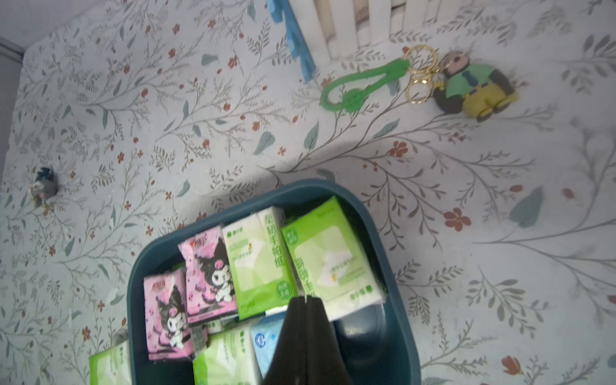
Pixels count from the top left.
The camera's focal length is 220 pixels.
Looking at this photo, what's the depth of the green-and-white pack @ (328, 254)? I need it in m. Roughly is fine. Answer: 0.16
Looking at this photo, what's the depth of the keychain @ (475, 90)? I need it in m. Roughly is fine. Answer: 0.18
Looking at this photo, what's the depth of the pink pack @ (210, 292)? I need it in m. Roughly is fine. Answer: 0.18
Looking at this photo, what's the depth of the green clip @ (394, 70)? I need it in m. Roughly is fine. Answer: 0.21
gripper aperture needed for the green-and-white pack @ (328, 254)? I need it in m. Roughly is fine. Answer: 0.05
